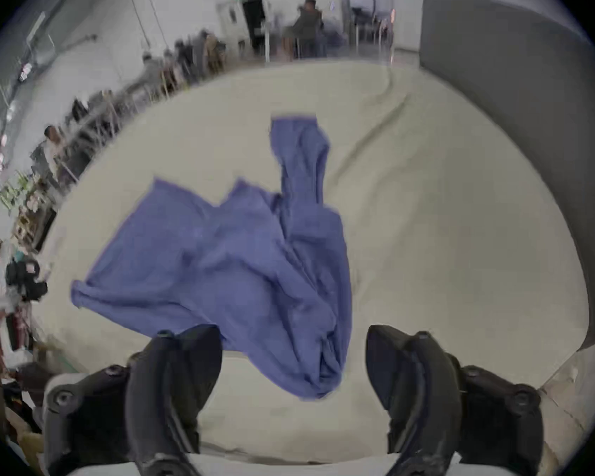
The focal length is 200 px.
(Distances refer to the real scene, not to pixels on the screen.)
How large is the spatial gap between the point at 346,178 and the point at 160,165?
1.986 ft

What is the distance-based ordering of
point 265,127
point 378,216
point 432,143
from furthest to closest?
point 265,127 → point 432,143 → point 378,216

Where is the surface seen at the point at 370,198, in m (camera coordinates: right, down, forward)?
(0.130, -0.069, 0.335)

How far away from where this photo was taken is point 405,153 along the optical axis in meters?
0.39

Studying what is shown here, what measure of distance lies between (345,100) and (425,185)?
508 mm

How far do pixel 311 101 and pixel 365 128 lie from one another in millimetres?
317

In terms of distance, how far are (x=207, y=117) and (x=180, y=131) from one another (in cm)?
14.1

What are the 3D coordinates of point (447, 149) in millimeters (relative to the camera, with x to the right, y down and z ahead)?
(383, -223, 386)

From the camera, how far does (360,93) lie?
2.185 ft

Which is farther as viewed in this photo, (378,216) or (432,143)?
(432,143)

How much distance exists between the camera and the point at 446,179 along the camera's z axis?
1.118ft

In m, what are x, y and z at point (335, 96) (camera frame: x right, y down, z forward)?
(0.154, -0.556, 0.658)

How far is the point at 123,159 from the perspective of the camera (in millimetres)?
741

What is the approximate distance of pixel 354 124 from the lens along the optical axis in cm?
48.9

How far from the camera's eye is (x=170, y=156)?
57.3cm

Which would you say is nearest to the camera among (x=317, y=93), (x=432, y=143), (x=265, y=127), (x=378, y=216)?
(x=378, y=216)

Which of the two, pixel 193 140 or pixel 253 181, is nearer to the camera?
pixel 253 181

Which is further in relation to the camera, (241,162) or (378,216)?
(241,162)

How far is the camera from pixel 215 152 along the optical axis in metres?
0.51

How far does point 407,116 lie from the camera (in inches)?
19.92

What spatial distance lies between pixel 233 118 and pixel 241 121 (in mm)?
80

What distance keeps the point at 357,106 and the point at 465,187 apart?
1.471ft

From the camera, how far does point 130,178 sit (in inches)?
22.29
